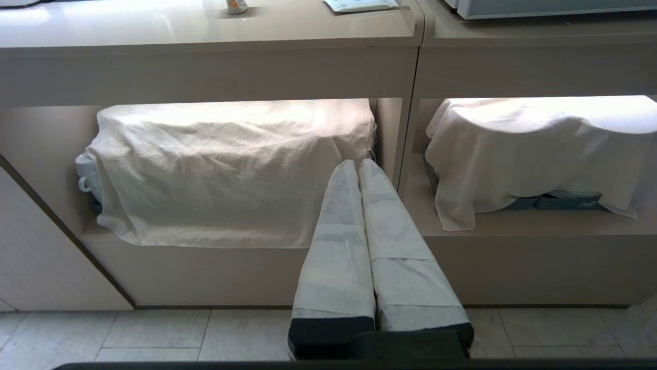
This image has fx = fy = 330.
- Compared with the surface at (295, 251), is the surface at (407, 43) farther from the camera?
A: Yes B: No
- B
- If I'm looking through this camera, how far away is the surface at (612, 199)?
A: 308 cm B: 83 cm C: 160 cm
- B
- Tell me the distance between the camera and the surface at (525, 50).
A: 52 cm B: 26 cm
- A
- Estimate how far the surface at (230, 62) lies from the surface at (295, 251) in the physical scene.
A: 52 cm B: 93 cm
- A
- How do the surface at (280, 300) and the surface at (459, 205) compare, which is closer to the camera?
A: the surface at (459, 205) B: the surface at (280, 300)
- A
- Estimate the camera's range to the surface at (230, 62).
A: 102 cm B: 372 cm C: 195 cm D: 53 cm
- D
